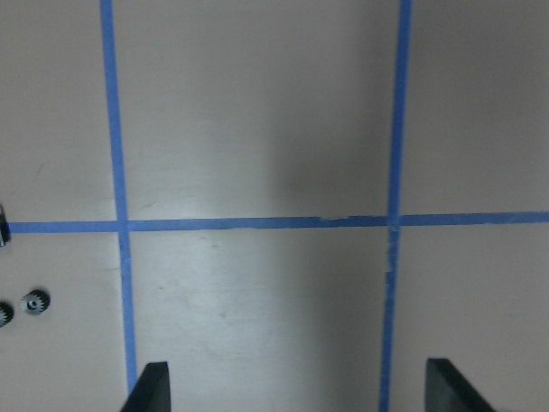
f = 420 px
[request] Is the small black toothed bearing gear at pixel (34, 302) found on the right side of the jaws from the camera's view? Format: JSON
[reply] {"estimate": false}
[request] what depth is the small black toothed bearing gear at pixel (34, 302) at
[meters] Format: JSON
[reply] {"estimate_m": 0.387}
